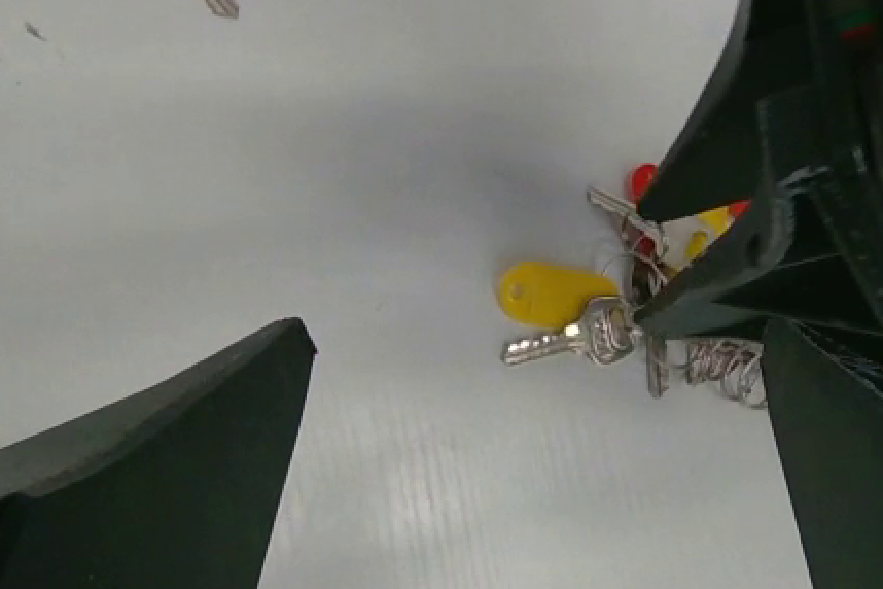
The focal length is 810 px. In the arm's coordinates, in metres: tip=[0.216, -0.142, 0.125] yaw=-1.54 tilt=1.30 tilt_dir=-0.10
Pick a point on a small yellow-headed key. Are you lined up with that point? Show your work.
Small yellow-headed key: at (544, 295)
Where the gripper would land if lowered vertically: (373, 430)
Error right in the picture ≈ 0.058 m
Error up in the picture ≈ 0.050 m
Picture right, in the arm's axes = (cos(yaw), sin(yaw)) = (cos(-1.54), sin(-1.54)) = (0.031, -1.000)
Picture up, in the arm's axes = (-sin(yaw), cos(yaw)) = (1.000, 0.031)
Move = error right × picture right + error up × picture up = 0.058 × (0.031, -1.000) + 0.050 × (1.000, 0.031) = (0.052, -0.056) m
Target = tip + move = (0.216, -0.142) + (0.052, -0.056) = (0.268, -0.198) m
Distance to move = √(0.052² + (-0.056)²) = 0.076 m
Lined up (within 0.02 m)? 0.076 ≥ 0.02, so no
